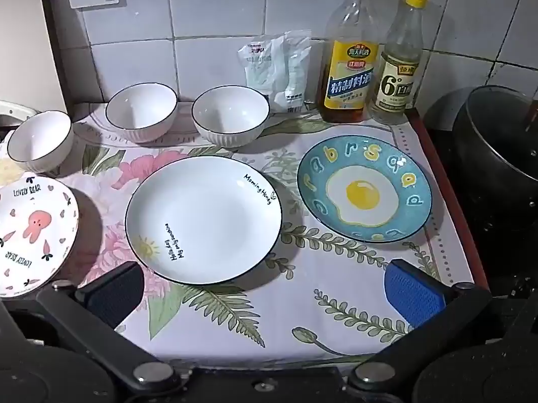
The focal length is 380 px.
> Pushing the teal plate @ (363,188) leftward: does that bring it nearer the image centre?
Yes
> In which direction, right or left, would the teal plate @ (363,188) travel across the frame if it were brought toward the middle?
Left
